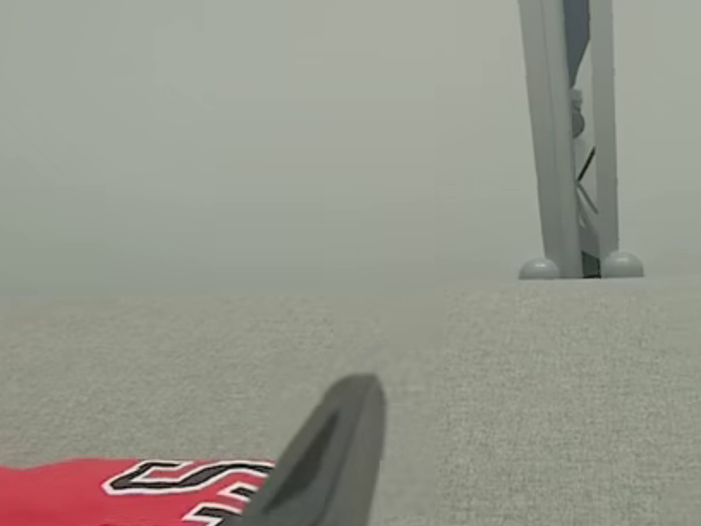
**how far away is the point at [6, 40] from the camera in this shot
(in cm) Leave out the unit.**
81.5

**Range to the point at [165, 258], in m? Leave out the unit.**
0.875

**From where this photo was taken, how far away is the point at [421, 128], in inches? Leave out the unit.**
29.4

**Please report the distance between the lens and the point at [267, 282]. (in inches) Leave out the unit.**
33.4

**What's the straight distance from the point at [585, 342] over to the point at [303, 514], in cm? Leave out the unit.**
33.7

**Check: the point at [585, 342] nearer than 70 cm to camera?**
Yes

